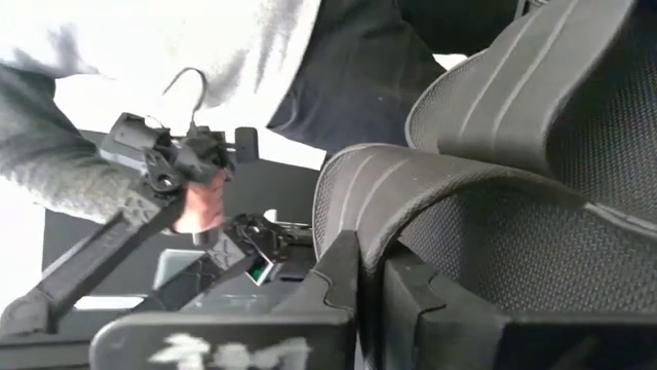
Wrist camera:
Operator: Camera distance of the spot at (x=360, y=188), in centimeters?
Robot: Approximately 12.2 cm.
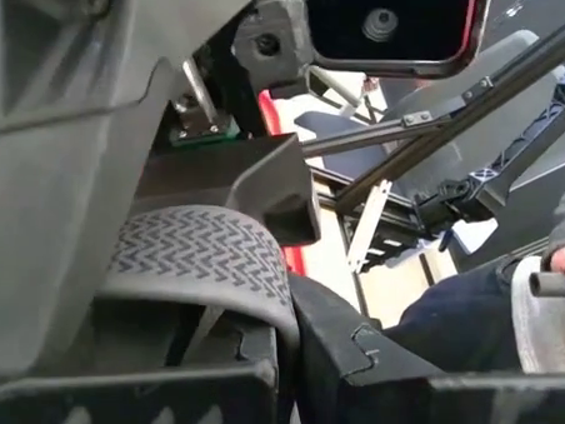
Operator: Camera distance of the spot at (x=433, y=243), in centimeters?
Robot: Approximately 87.3 cm.
